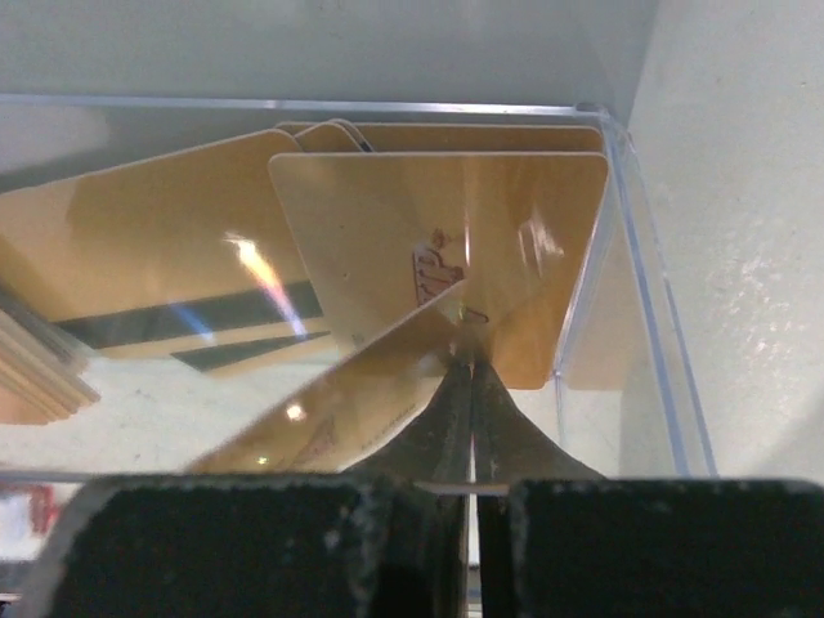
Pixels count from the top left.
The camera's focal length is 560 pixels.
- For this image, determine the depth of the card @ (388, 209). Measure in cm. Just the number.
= 10.2
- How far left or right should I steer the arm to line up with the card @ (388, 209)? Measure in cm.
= 1.5 to the left
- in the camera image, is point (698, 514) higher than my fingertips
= no
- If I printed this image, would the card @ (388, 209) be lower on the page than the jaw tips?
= no
